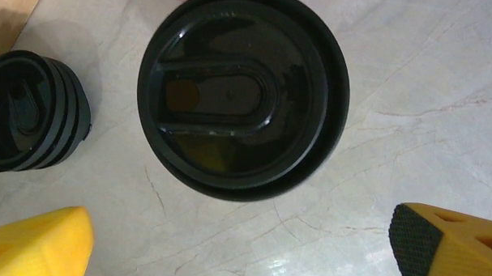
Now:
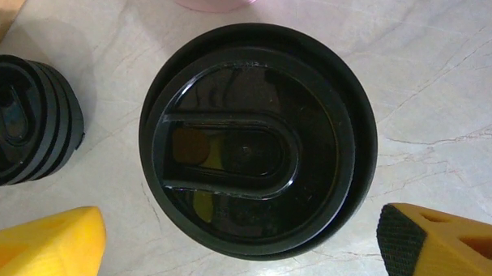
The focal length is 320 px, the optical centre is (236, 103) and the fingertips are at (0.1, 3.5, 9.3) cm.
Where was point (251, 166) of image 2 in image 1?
[235, 108]
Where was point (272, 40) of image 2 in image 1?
out of view
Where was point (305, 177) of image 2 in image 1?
[283, 113]
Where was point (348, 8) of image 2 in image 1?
out of view
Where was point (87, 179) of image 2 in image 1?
[94, 168]
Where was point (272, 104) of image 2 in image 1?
[251, 48]
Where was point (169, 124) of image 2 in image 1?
[163, 74]
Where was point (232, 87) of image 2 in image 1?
[216, 36]
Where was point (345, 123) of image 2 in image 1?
[315, 59]
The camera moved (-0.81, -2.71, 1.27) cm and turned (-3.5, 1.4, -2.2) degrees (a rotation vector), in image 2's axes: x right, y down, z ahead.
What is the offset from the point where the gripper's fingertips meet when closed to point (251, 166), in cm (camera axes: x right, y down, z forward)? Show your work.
Match in image 1: (235, 108)
Lens distortion: small
With the camera's turn undone = (235, 108) rotated by (3.5, -1.4, 2.2) degrees = (227, 88)
Disparity in y = 88 - 166 = -78 px
Pixels from centre = 88 - 103 = -15 px
Depth = (focal length * move down - pixels from centre * move ahead) / disparity = (320 * (-2.71) - (-15) * 1.27) / (-78) = (-867.2 - (-19.05)) / (-78) = -848.15 / (-78) = 10.9 cm
Right of the camera = (x - centre x) * depth / focal length = (251 - 236) * 10.9 / 320 = 0.5 cm
Down from the camera = (y - centre y) * depth / focal length = (166 - 103) * 10.9 / 320 = 2.1 cm
From the fingertips = (right, down, depth) - fingertips = (0.5, 2.1, 10.9) - (0.1, 3.5, 9.3) = (0.4, -1.4, 1.6) cm
Between the fingers? no
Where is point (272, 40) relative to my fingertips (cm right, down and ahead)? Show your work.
Match in image 1: out of view, so can't triangulate
Depth ≈ 11.0 cm
Right of the camera = (x - centre x) * depth / focal length = (272 - 236) * 11.0 / 320 = 1.2 cm
Down from the camera = (y - centre y) * depth / focal length = (40 - 103) * 11.0 / 320 = -2.2 cm
From the fingertips = (right, down, depth) - fingertips = (1.2, -2.2, 11.0) - (0.1, 3.5, 9.3) = (1.1, -5.7, 1.7) cm
Between the fingers? no
